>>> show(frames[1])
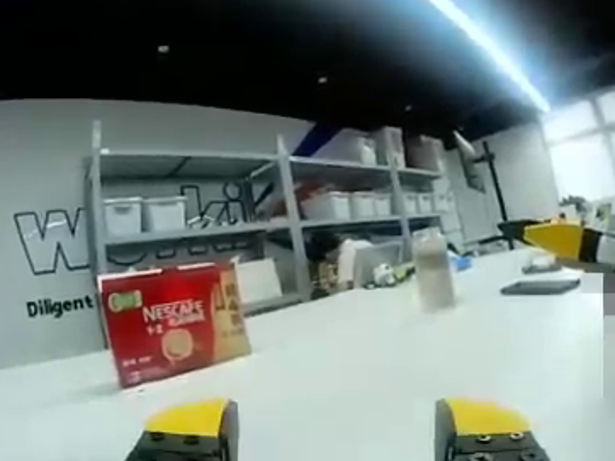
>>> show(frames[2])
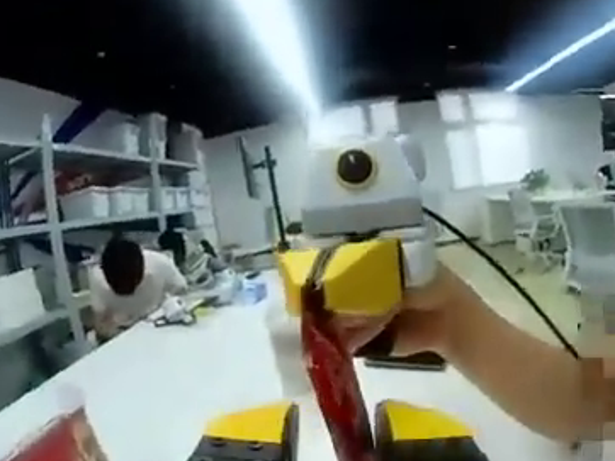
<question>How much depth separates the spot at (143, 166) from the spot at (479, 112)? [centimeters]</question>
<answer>138.1 cm.</answer>
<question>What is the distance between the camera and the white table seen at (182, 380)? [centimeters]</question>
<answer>71.8 cm.</answer>
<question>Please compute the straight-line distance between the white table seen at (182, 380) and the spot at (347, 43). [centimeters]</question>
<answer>336.5 cm.</answer>
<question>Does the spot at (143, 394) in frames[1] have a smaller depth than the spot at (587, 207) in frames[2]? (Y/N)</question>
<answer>Y.</answer>
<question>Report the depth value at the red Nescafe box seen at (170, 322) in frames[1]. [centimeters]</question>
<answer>52.8 cm.</answer>
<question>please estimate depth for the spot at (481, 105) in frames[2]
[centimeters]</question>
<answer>467.5 cm.</answer>
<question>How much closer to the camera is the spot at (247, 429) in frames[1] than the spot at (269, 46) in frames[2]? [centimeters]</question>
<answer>278.9 cm.</answer>
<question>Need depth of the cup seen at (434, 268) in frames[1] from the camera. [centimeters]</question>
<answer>68.3 cm.</answer>
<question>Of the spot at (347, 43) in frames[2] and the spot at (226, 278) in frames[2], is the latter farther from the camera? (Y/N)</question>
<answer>N.</answer>
